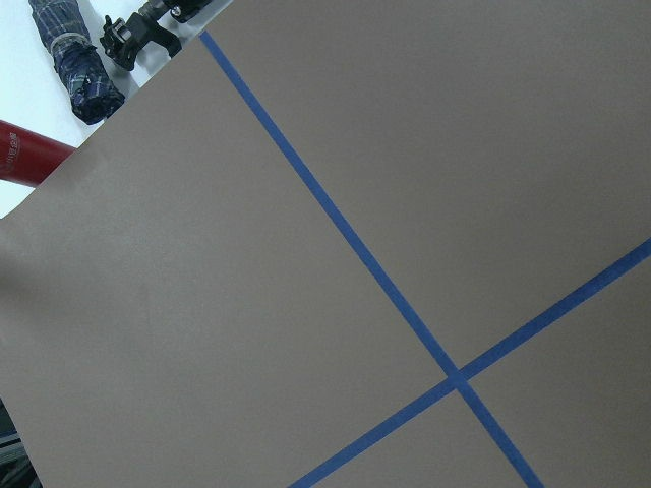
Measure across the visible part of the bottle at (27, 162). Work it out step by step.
Physical size ≈ 5.9 cm
Endpoints: (20, 183), (37, 134)
Apparent size = √((37 − 20)² + (183 − 134)²) = 52 px
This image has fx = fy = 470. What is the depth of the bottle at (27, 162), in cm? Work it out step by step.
Distance from the camera = focal length × physical size ÷ apparent size = 470 × 5.9 ÷ 52 = 53.3 cm
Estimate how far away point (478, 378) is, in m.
0.37
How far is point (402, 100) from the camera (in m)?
0.40
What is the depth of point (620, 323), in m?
0.34
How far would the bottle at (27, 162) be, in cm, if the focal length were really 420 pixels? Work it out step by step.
Distance from the camera = focal length × physical size ÷ apparent size = 420 × 5.9 ÷ 52 = 47.7 cm
